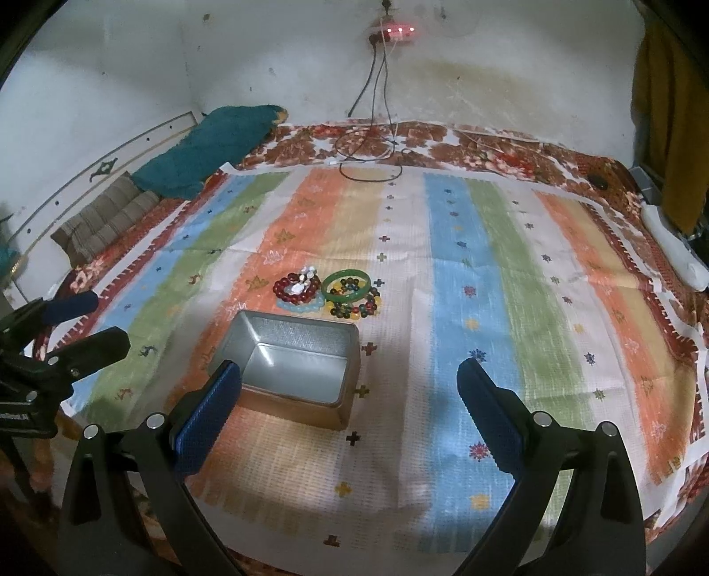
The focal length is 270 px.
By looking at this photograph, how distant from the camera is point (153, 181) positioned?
697 mm

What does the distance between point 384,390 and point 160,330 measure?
34.6cm

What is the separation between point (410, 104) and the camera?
0.852 metres

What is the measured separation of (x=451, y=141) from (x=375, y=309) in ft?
2.519

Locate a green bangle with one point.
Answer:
(347, 286)

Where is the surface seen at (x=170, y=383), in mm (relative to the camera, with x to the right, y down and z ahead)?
(-236, 121, 279)

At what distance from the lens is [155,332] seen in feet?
1.134

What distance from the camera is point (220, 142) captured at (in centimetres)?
78.7

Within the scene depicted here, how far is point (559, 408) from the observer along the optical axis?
0.764ft

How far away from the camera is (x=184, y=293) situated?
0.406 meters

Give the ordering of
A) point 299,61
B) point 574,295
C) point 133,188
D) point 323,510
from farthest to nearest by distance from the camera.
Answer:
1. point 299,61
2. point 133,188
3. point 574,295
4. point 323,510

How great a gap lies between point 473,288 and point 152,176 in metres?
1.012

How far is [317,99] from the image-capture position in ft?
2.983

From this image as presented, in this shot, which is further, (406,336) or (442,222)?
(442,222)

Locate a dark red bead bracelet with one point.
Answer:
(296, 290)

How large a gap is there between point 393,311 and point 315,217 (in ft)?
0.937

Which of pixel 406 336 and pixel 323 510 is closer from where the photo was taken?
pixel 323 510

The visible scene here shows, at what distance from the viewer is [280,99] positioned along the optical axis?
92.5cm

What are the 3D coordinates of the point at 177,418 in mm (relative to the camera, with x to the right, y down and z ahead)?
(-55, 40, 66)
